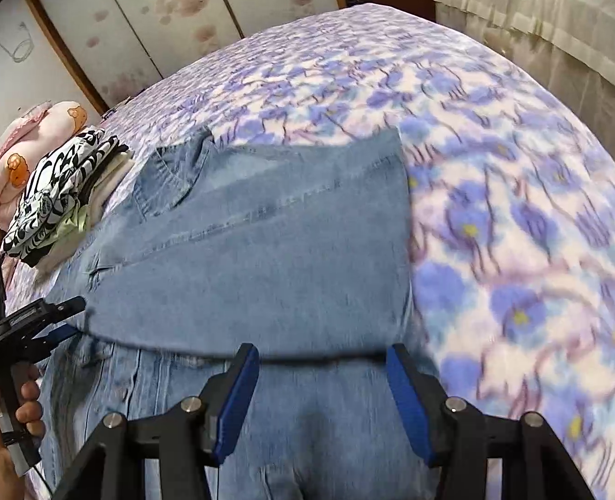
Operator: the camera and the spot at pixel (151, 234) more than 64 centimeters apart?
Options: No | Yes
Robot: No
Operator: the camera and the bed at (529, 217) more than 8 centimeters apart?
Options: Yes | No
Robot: Yes
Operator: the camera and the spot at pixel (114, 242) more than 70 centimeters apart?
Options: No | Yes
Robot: No
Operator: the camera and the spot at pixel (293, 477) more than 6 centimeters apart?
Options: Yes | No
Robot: Yes
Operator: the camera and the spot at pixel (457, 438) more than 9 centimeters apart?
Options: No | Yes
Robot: No
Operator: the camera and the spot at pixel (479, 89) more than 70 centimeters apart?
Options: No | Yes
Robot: No
